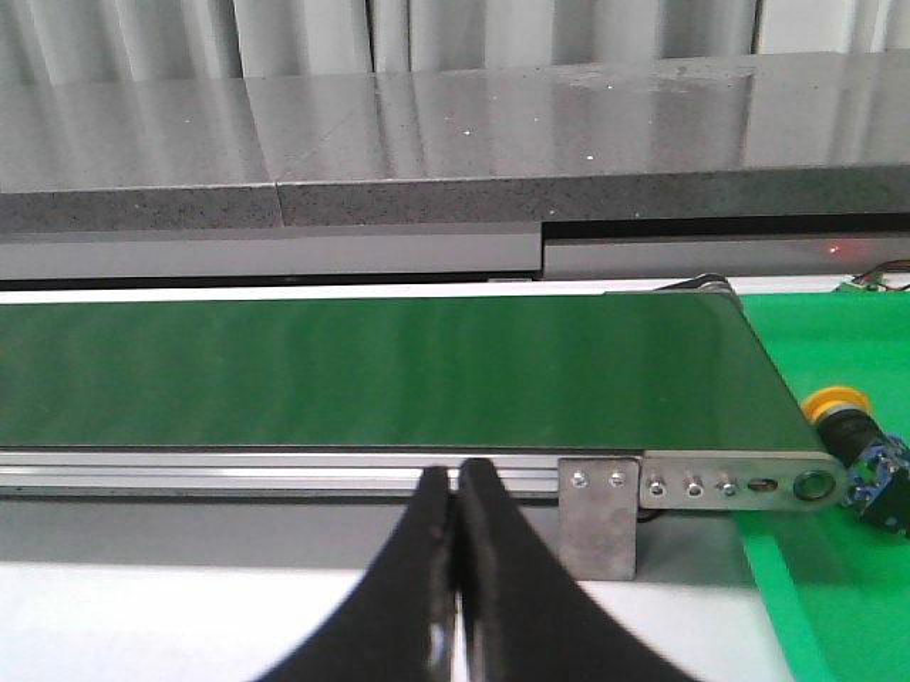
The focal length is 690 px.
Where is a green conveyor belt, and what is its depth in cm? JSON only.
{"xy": [368, 371], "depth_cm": 34.6}
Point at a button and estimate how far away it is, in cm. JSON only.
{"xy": [858, 445], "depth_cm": 31.5}
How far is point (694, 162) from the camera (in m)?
0.520
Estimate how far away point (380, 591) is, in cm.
7.7
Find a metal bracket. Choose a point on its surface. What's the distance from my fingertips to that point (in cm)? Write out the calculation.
Where the fingertips would meet: pixel (464, 515), depth: about 11.7 cm
Metal bracket: pixel (599, 513), depth: about 28.7 cm
Ahead = object depth - fingertip depth = 28.7 - 11.7 = 17.0 cm
Right of the fingertips: about 5.6 cm
Down from the fingertips: about 4.5 cm
Total distance = sqrt(ahead^2 + right^2 + down^2) = sqrt(17.0^2 + 5.6^2 + 4.5^2) = 18.5 cm
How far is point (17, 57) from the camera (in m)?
1.027
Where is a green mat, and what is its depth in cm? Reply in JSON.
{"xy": [841, 343], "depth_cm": 43.8}
